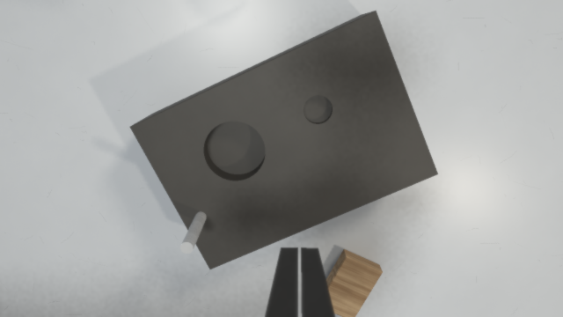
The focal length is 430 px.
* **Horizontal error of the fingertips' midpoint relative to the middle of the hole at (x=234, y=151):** 3.9 cm
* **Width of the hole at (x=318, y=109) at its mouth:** 1.9 cm
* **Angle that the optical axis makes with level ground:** 74 degrees
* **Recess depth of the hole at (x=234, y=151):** 1.4 cm
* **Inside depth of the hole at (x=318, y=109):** 0.5 cm
